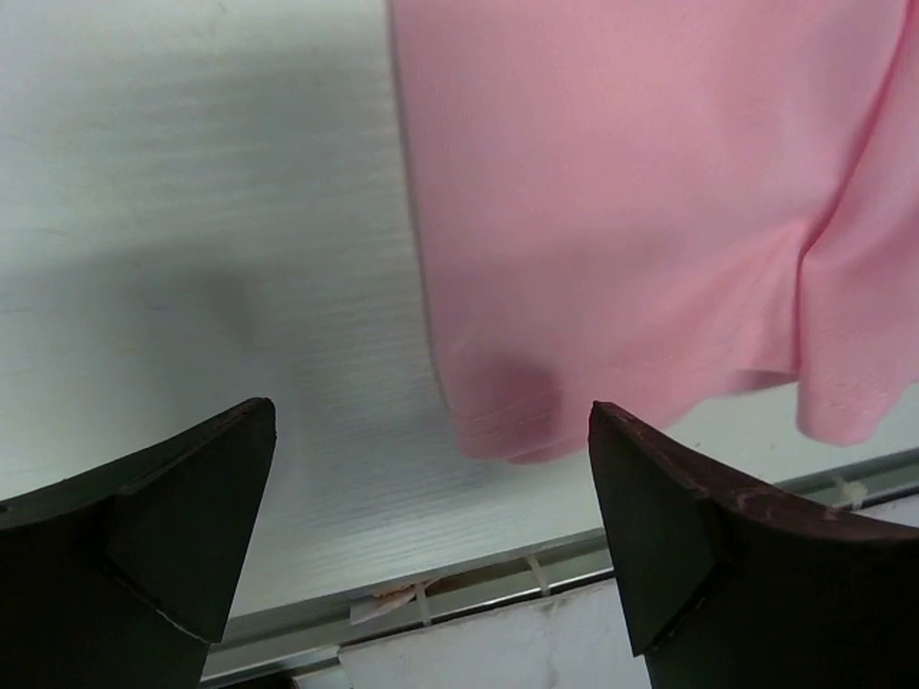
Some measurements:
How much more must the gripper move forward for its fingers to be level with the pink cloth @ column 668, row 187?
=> 4.9 cm
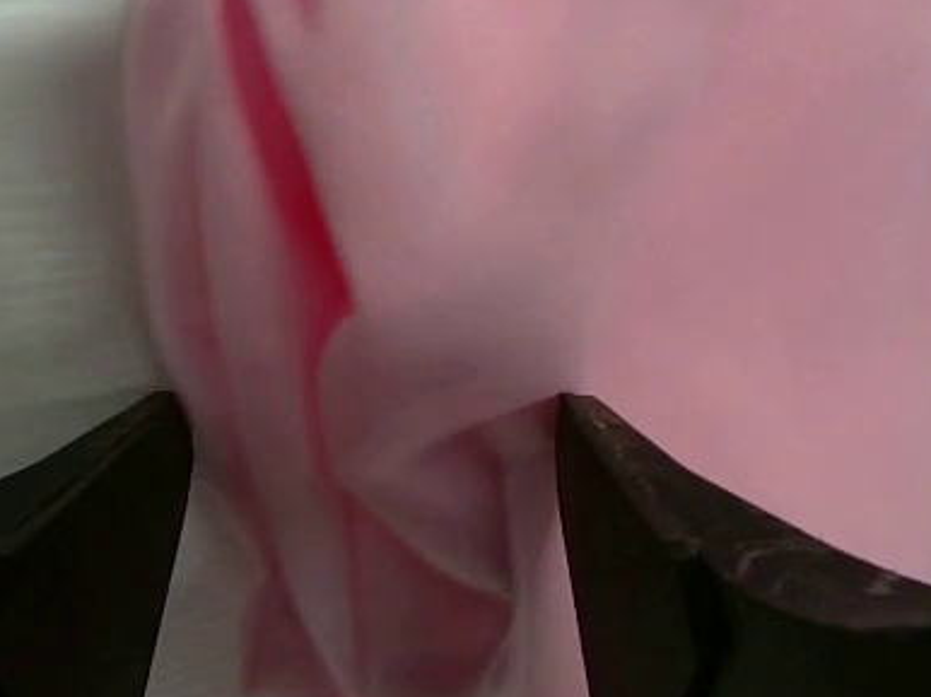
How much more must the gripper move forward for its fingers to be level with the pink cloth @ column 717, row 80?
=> 4.7 cm
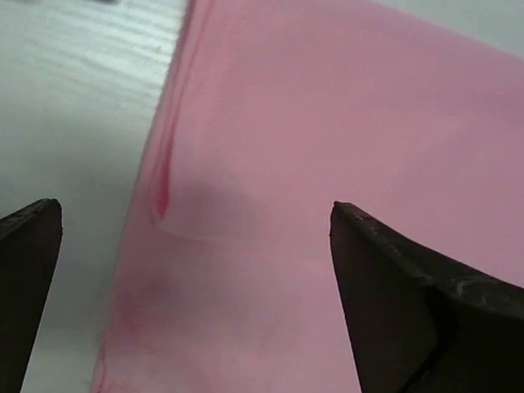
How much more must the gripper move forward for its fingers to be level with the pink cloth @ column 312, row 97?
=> 9.3 cm
